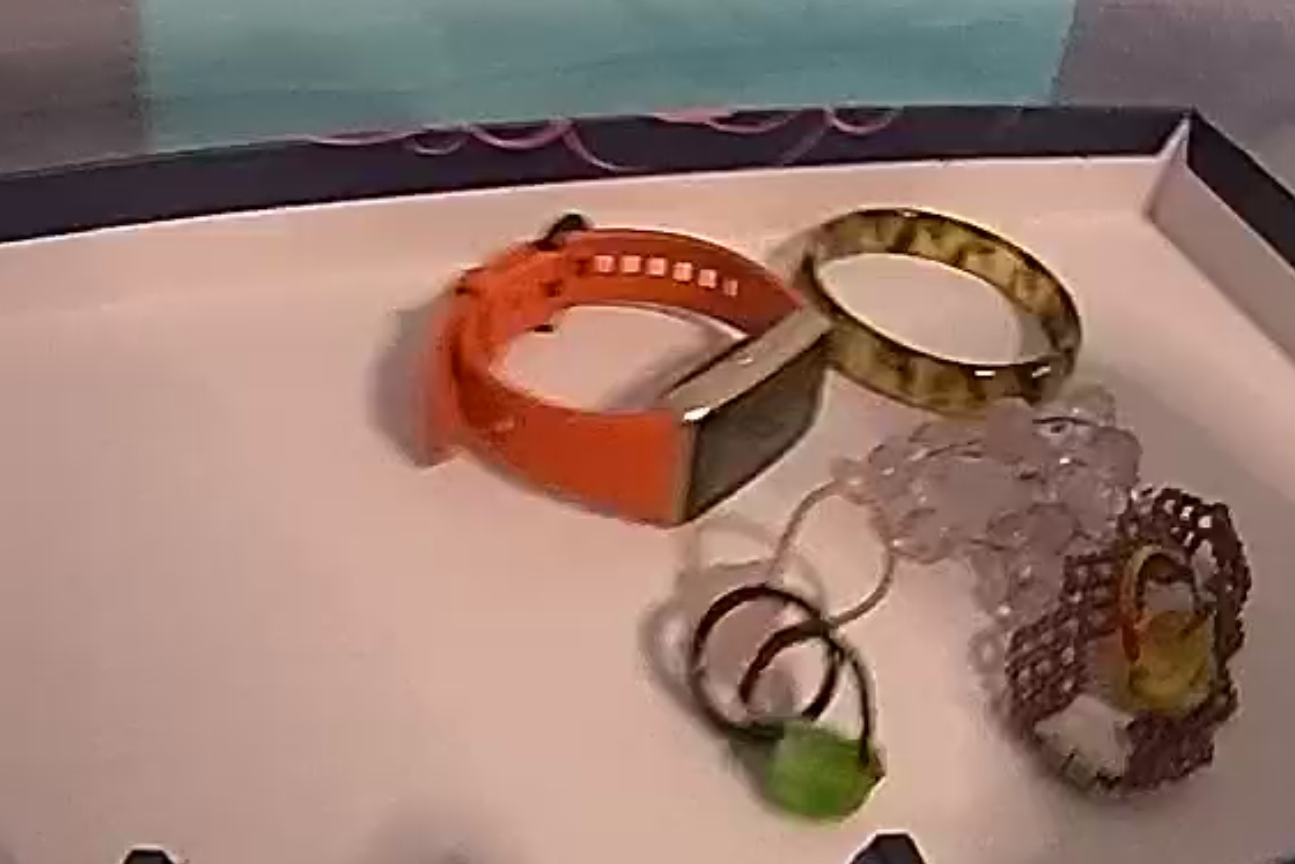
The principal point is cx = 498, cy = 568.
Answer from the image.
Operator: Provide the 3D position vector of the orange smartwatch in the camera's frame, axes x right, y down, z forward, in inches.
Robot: (0.9, -0.3, 8.7)
